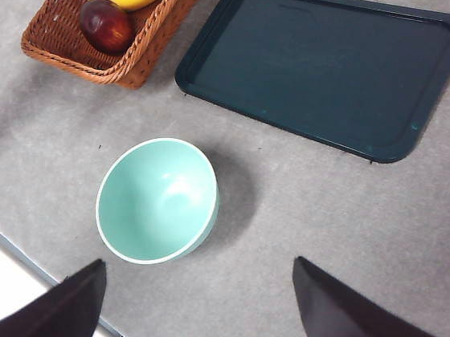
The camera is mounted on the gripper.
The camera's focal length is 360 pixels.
Q1. If the camera were rotated 180 degrees about its viewing axis, would the plum appear to the right of the gripper?
A1. yes

Q2. Turning the photo upside down by spinning it 180 degrees, on which side would the plum appear, left or right?
A2. right

